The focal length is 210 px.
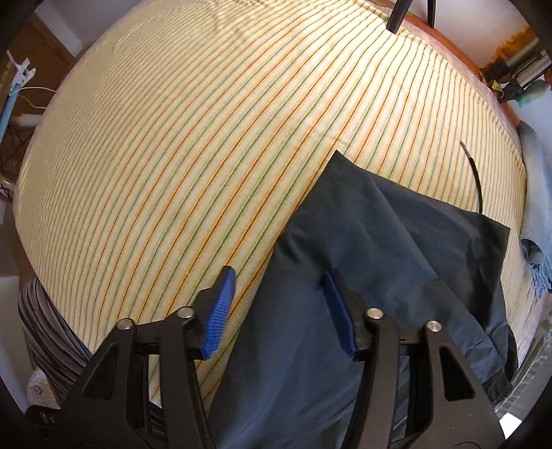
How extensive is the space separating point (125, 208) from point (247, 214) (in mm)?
93

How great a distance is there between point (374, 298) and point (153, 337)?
12.3 cm

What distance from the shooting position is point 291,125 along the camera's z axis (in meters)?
0.138

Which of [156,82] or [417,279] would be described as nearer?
[417,279]

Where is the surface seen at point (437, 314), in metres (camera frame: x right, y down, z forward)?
(0.119, 0.072, 0.113)

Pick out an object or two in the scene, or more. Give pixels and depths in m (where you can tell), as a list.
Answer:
- striped bed sheet (207, 138): 0.135 m
- blue pants (373, 263): 0.118 m
- black cable (477, 180)
- light blue cloth (538, 249)

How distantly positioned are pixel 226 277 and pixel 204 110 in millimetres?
117

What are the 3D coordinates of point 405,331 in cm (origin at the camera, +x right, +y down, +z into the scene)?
(5.2, 4.6, 6.6)

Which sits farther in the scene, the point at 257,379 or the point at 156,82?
the point at 156,82

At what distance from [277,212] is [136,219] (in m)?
0.101

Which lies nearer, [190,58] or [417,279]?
[417,279]

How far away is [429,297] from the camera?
0.384 ft

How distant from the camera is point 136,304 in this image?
12.2 centimetres

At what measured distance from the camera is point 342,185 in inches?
4.81

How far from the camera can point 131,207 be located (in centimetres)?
12.9

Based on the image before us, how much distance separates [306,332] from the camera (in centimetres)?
11.5

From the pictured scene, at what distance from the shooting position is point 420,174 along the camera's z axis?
140 millimetres

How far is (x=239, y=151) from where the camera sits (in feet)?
0.442
